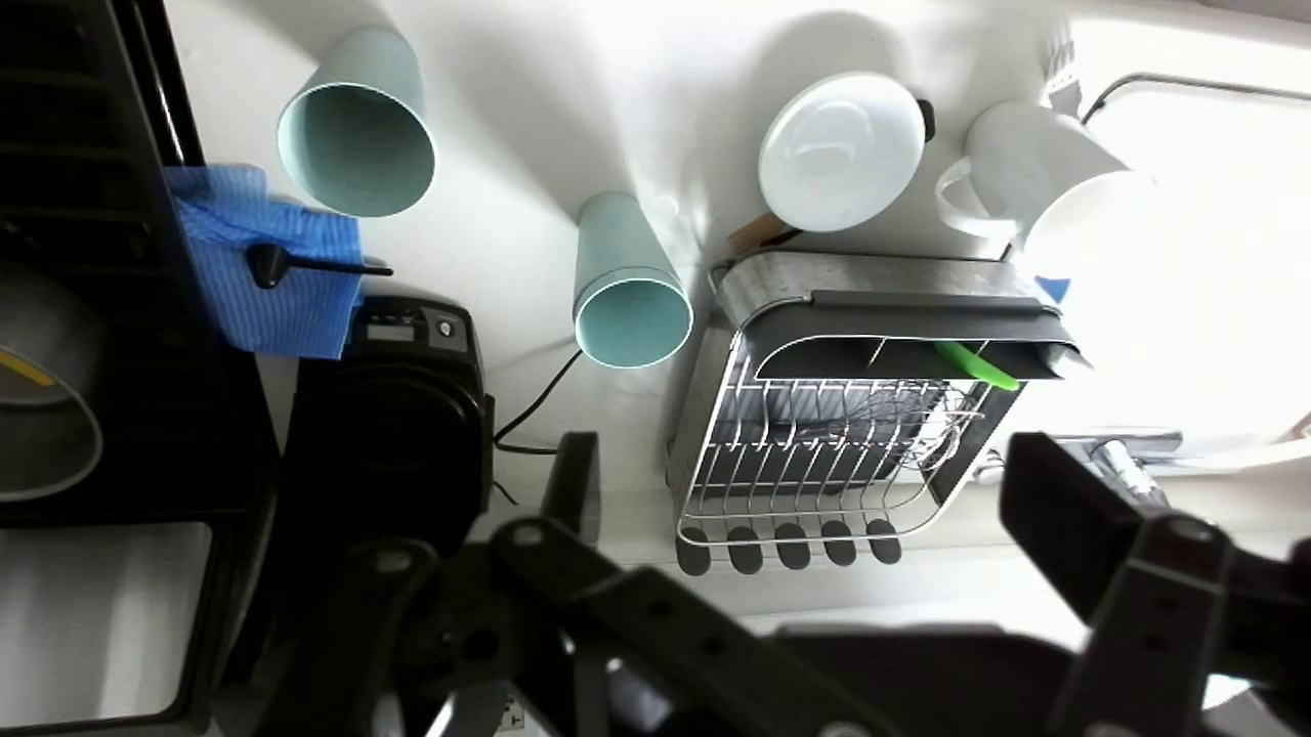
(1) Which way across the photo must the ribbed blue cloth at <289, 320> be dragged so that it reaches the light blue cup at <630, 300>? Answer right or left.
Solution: Right.
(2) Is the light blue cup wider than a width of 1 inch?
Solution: Yes.
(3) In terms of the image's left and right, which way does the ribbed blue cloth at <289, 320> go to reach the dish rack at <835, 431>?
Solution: Right.
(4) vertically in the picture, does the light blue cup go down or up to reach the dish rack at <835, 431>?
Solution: Down.
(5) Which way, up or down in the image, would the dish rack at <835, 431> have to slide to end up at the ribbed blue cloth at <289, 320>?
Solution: Up.
